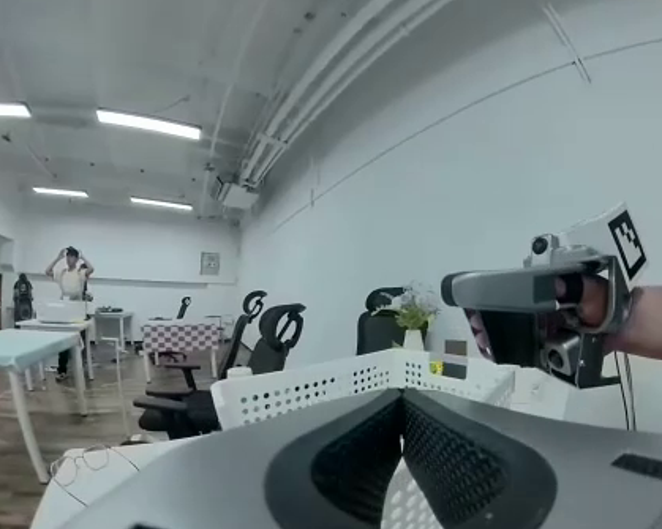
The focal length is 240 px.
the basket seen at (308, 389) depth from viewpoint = 36 cm
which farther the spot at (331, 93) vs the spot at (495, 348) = the spot at (331, 93)
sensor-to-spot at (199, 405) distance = 132 cm
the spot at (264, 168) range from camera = 318 cm
